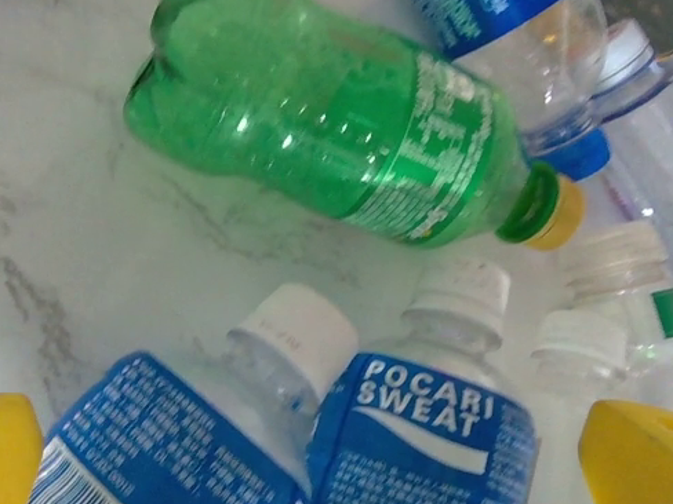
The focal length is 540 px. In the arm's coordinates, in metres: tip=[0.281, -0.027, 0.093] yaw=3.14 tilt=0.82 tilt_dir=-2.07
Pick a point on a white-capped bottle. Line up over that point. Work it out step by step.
White-capped bottle: at (173, 486)
Going straight down, the gripper lands at: (250, 410)
Gap right in the image ~ -0.018 m
Gap up in the image ~ -0.014 m
Image right, in the arm's axes = (cos(yaw), sin(yaw)) = (cos(3.14), sin(3.14)) = (-1.000, 0.002)
Image up, in the arm's axes = (-sin(yaw), cos(yaw)) = (-0.002, -1.000)
Move = gap right * image right + gap up * image up = -0.018 * (-1.000, 0.002) + (-0.014) * (-0.002, -1.000) = (0.018, 0.014) m
New position = tip + move = (0.281, -0.027) + (0.018, 0.014) = (0.299, -0.013) m
Distance to move = sqrt(0.018**2 + 0.014**2) = 0.023 m
Lined up before moving (within 0.02 m)? 0.023 >= 0.02, so no
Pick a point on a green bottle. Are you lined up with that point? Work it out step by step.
Green bottle: at (298, 98)
Going straight down, the gripper lands at: (250, 410)
Gap right in the image ~ 0.010 m
Gap up in the image ~ 0.078 m
Image right, in the arm's axes = (cos(yaw), sin(yaw)) = (cos(3.14), sin(3.14)) = (-1.000, 0.002)
Image up, in the arm's axes = (-sin(yaw), cos(yaw)) = (-0.002, -1.000)
Move = gap right * image right + gap up * image up = 0.010 * (-1.000, 0.002) + 0.078 * (-0.002, -1.000) = (-0.010, -0.078) m
New position = tip + move = (0.281, -0.027) + (-0.010, -0.078) = (0.271, -0.105) m
Distance to move = sqrt((-0.010)**2 + (-0.078)**2) = 0.079 m
Lined up (within 0.02 m)? 0.079 >= 0.02, so no
